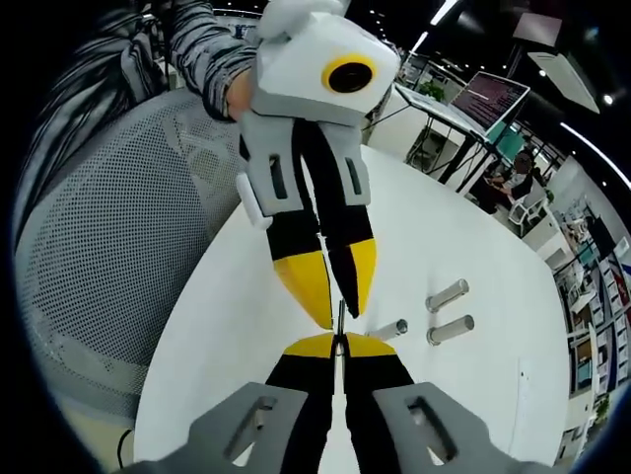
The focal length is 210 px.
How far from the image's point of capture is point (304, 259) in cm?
10.2

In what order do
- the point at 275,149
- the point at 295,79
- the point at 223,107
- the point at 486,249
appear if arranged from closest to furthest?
the point at 295,79 < the point at 275,149 < the point at 223,107 < the point at 486,249

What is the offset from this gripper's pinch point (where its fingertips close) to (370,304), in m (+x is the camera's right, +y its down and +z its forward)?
(0.045, 0.012, 0.107)

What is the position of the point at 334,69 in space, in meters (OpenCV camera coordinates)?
(0.003, -0.081, 0.073)

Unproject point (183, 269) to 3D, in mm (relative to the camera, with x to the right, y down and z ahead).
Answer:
(-180, 34, 215)

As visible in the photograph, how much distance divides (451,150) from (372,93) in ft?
6.957

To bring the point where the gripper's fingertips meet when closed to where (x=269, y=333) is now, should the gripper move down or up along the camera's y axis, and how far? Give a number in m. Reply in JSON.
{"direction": "down", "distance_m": 0.027}

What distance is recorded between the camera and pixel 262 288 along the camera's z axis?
0.684ft

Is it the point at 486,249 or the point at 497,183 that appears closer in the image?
the point at 486,249

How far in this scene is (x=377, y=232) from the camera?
0.305m

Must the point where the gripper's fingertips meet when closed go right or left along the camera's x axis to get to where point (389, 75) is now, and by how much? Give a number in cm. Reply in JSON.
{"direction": "right", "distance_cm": 3.0}

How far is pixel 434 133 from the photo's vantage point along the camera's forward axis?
1924mm

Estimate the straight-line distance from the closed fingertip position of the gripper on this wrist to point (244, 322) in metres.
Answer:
0.104

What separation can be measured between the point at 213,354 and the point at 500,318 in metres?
0.458

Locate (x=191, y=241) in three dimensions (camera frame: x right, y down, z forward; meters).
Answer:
(-0.174, 0.000, 0.227)

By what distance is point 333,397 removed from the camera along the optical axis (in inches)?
6.28

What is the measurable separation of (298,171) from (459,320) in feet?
0.718

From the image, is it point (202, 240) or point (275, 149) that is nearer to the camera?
point (275, 149)

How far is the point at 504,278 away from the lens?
1.151 feet

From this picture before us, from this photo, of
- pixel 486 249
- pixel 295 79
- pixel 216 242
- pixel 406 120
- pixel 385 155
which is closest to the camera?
pixel 295 79

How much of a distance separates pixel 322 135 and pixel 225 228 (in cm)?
17.5

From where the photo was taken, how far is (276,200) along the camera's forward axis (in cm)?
10.1

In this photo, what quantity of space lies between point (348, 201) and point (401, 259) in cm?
19.6

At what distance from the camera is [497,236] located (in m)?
0.451

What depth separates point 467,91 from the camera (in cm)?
49.5

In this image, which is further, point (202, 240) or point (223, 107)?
point (202, 240)

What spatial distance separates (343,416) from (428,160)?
2.547 meters
